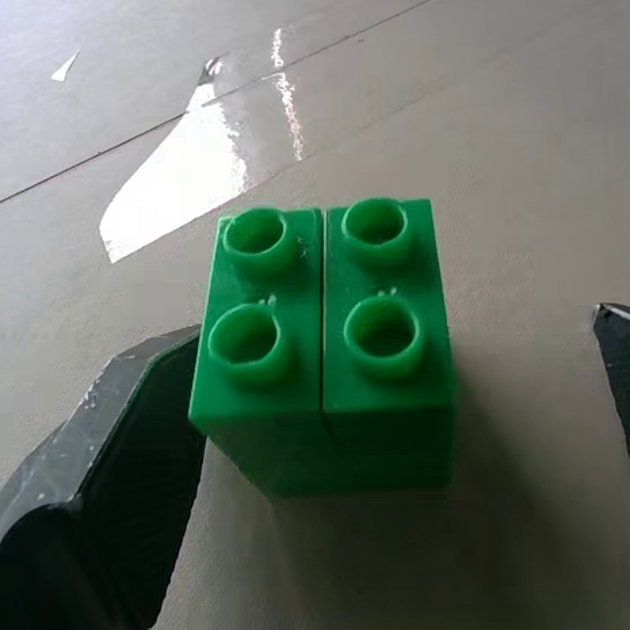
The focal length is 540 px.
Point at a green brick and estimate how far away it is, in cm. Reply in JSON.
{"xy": [389, 366], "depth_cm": 6.7}
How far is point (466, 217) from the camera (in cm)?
12.5
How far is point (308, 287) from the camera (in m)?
0.076
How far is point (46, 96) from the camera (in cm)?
18.2
